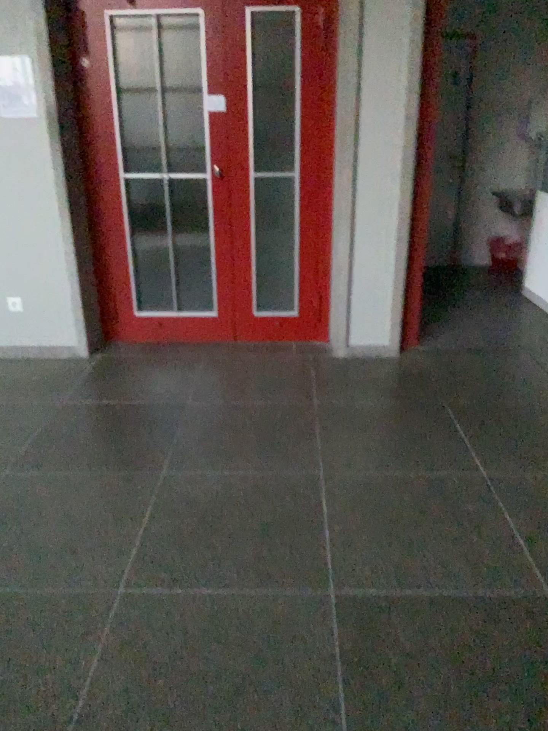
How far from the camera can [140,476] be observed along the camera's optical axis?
99.4 inches

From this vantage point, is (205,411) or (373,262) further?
(373,262)

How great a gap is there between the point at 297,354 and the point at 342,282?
20.9 inches

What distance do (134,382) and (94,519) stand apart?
1261mm

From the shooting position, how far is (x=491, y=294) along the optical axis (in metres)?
4.93

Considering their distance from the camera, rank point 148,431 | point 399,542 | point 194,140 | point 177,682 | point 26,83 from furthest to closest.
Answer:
point 194,140, point 26,83, point 148,431, point 399,542, point 177,682

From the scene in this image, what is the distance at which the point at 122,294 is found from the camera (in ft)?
13.1

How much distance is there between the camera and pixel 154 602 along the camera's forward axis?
1.87 metres

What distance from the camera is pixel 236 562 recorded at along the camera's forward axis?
6.69 ft

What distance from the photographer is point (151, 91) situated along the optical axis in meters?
3.55

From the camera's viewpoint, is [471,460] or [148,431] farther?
[148,431]

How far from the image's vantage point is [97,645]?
173 centimetres

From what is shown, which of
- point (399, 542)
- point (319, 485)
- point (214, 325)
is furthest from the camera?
point (214, 325)

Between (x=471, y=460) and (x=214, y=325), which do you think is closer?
(x=471, y=460)

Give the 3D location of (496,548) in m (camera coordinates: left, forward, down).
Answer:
(-0.77, 2.10, 0.66)

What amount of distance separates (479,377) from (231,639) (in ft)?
7.37

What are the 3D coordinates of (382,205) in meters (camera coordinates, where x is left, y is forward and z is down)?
(-0.64, 3.53, -0.88)

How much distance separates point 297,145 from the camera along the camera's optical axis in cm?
362

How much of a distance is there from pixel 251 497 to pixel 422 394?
128cm

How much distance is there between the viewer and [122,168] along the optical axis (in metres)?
3.71

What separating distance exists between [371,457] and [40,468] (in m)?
1.42

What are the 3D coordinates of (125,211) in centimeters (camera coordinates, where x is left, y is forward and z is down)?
(92, 380, -91)

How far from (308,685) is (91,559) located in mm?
861
